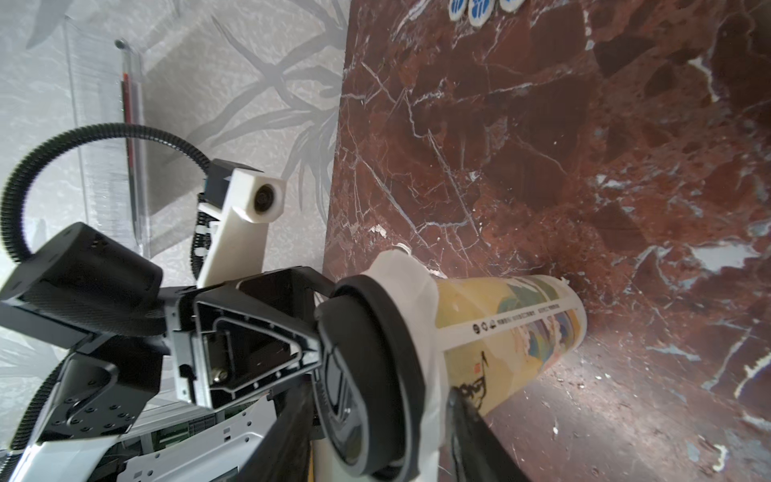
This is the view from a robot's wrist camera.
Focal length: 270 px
- Aligning with the lid @ (366, 376). Lateral correction? Vertical correction? Reply in plain English.
- The planar move that aligns the end effector with the lid @ (366, 376) is 0.4 cm left and 0.2 cm up.
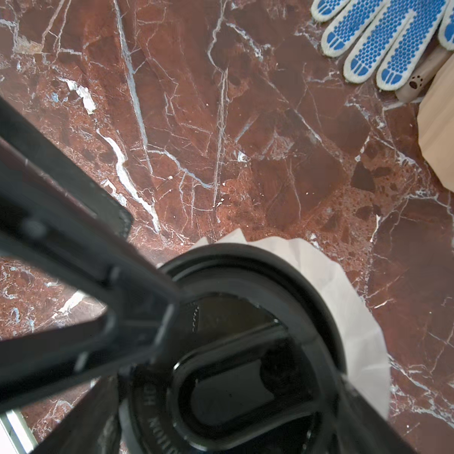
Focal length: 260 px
- Aligning with the wooden stick. Lateral correction? Vertical correction? Reply in plain English.
- The planar move that aligns the end effector with the wooden stick is 20.3 cm right and 9.9 cm up.
